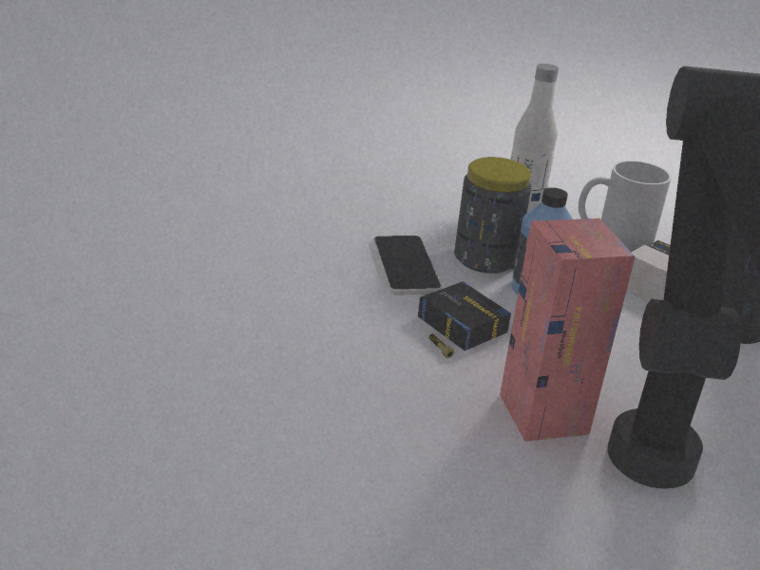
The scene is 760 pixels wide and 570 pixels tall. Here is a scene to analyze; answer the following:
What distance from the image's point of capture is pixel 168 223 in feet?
4.006

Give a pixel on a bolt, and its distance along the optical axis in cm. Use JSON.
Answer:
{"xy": [442, 346], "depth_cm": 99.9}

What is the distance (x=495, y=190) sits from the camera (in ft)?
3.616

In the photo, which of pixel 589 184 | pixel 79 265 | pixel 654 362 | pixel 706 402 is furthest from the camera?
pixel 589 184

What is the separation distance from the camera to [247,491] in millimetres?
798

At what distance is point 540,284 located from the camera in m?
0.823

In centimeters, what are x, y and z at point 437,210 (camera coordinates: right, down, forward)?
(8.7, -11.2, 131.7)

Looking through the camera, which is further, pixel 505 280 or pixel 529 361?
pixel 505 280

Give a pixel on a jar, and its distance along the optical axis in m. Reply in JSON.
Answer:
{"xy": [492, 214], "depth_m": 1.116}

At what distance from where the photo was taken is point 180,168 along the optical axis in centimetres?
137.8

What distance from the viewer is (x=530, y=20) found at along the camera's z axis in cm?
232.5

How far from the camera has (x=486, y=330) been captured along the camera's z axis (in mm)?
1018

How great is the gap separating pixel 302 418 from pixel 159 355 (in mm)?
188

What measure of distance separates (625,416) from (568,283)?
17.5 centimetres

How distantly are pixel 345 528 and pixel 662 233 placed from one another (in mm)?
761

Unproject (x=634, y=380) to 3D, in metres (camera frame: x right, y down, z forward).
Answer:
(0.286, 0.108, 0.985)

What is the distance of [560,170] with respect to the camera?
4.856ft

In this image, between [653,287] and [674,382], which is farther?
[653,287]

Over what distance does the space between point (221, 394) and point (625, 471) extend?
1.355 feet
